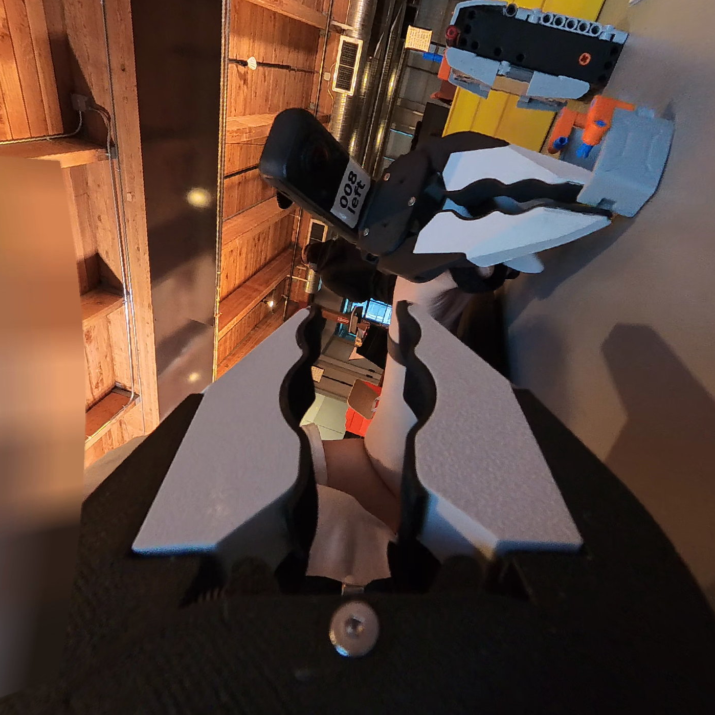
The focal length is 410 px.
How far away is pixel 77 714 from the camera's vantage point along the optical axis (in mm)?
46

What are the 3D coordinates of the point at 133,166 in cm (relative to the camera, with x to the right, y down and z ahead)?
(-167.3, -144.2, 304.1)

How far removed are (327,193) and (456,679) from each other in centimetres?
25.2

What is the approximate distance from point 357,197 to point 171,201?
3385mm

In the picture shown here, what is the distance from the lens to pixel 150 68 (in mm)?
2625

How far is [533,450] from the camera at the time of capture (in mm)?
80

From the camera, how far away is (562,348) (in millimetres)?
202

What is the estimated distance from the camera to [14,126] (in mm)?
2543

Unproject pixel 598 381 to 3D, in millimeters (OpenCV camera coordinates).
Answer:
(93, 8, 158)

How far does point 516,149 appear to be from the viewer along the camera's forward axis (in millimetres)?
205

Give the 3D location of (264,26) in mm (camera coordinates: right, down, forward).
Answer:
(-1102, -3948, 4734)

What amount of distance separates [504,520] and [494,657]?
0.071 ft

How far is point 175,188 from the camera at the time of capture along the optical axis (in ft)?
10.088

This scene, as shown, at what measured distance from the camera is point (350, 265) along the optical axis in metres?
2.311

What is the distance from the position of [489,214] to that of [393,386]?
249mm

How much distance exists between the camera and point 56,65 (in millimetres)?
2650
